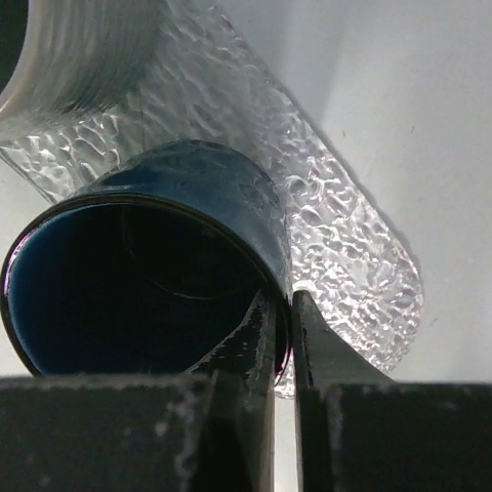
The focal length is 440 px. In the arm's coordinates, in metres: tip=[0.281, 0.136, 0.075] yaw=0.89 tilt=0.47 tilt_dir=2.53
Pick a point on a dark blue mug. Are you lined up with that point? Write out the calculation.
Dark blue mug: pixel (135, 277)
Going straight down, the gripper lands at: (290, 225)
Error right in the image ≈ -0.070 m
Error up in the image ≈ -0.017 m
Image right, in the arm's axes = (cos(yaw), sin(yaw)) = (cos(0.89), sin(0.89)) = (0.629, 0.777)
Image up, in the arm's axes = (-sin(yaw), cos(yaw)) = (-0.777, 0.629)
Move = error right × image right + error up × image up = -0.070 × (0.629, 0.777) + (-0.017) × (-0.777, 0.629) = (-0.031, -0.065) m
Target = tip + move = (0.281, 0.136) + (-0.031, -0.065) = (0.250, 0.071) m
Distance to move = √((-0.031)² + (-0.065)²) = 0.072 m
Lined up (within 0.02 m)? 0.072 ≥ 0.02, so no
